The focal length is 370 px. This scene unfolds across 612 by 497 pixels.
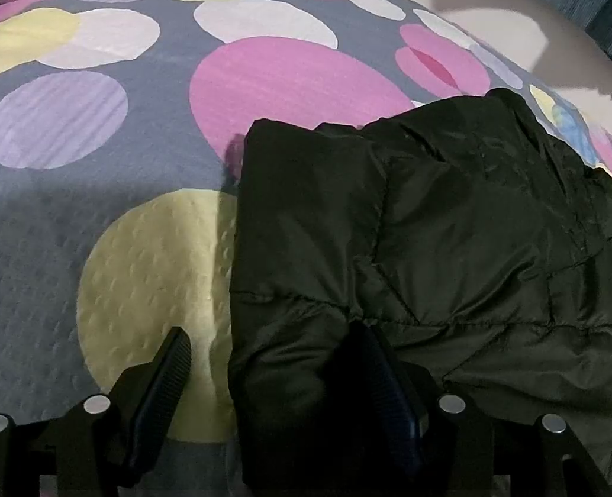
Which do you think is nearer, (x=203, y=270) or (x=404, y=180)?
(x=203, y=270)

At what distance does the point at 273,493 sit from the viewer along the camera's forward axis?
0.087m

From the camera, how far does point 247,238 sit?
0.123 metres

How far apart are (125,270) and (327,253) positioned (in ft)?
0.231

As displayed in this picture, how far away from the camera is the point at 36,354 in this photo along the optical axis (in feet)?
0.289

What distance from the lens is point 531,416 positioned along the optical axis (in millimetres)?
126

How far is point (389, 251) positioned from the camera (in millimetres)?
138

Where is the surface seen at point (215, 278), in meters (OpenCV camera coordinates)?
(-0.031, 0.010, 0.125)

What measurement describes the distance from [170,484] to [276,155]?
12.0 cm

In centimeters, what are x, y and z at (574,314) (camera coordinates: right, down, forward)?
(14.8, 3.6, 15.9)

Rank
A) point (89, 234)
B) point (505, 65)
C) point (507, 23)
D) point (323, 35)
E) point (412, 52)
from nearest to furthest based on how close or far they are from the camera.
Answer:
point (89, 234)
point (323, 35)
point (412, 52)
point (505, 65)
point (507, 23)

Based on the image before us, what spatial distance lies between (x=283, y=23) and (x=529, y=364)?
0.945 ft

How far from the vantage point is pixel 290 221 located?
128mm

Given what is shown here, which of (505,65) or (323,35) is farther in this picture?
(505,65)

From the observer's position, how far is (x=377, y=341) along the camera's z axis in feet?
0.353

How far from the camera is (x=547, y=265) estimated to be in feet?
0.549

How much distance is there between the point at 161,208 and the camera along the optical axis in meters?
0.133

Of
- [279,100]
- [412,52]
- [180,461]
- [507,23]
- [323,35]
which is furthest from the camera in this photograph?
[507,23]

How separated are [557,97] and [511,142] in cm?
40.1

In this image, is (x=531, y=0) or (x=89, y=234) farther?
(x=531, y=0)

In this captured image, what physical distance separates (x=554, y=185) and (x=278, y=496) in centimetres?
26.3

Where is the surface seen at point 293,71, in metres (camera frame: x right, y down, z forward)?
(-0.007, -0.115, 0.220)

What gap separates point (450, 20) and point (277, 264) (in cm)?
66.2
